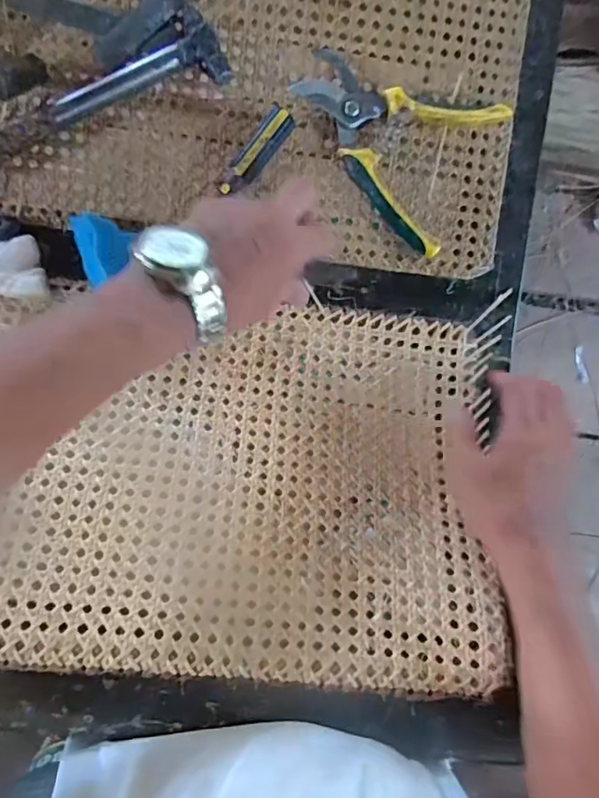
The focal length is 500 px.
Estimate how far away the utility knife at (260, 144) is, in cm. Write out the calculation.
Opposite edges: (289, 109), (226, 195)
Real span across the view ≈ 9.0 cm
Apparent span = sqrt((289 - 226)^2 + (195 - 109)^2) = 107 px
Distance = focal length * real span / apparent span = 500 * 9.0 / 107 = 42.1 cm
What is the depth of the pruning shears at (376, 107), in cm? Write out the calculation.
Opposite edges: (317, 49), (433, 258)
Real span across the view ≈ 20.4 cm
Apparent span = sqrt((433 - 317)^2 + (258 - 49)^2) = 239 px
Distance = focal length * real span / apparent span = 500 * 20.4 / 239 = 42.7 cm
